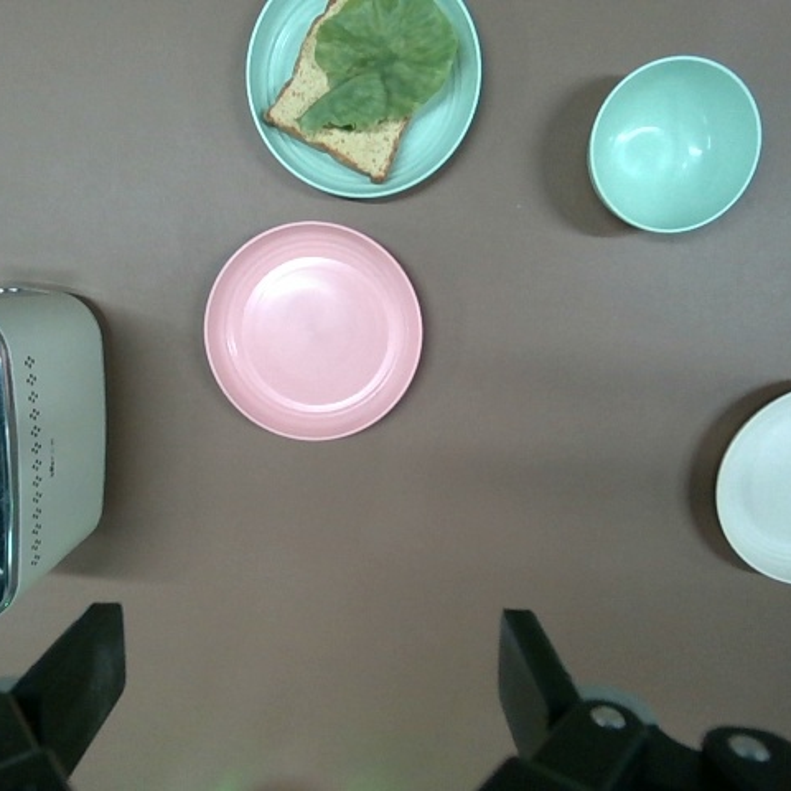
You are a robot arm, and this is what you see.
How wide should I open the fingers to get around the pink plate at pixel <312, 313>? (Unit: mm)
199mm

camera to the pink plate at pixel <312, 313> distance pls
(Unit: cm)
59.6cm

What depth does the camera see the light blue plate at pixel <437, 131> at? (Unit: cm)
55.2cm

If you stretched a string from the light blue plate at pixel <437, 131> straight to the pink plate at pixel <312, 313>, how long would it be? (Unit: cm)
19.4cm

